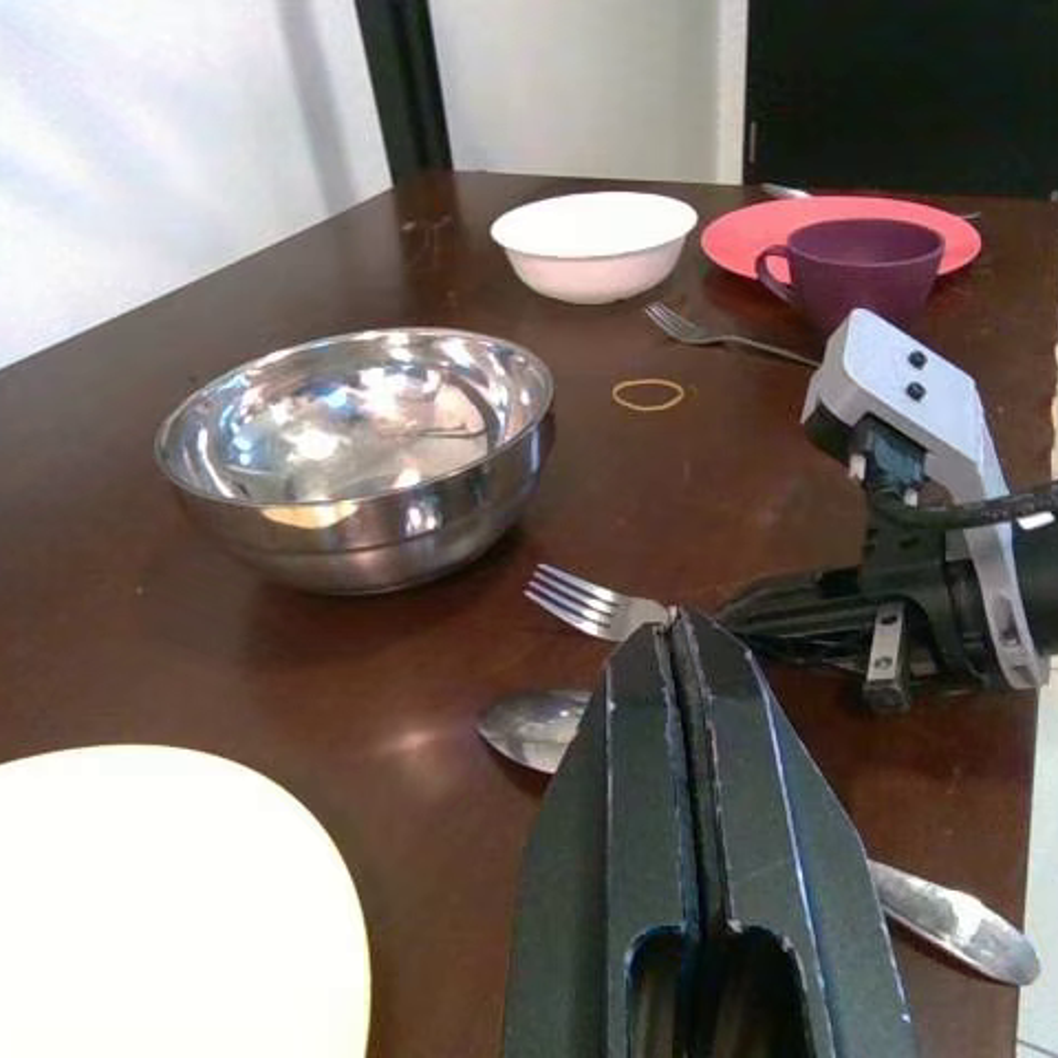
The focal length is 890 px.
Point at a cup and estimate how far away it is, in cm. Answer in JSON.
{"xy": [827, 274], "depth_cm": 51.9}
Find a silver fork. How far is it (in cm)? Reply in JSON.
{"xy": [607, 616], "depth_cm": 35.1}
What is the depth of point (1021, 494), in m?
0.221
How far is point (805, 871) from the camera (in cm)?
6.9
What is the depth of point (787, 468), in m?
0.442
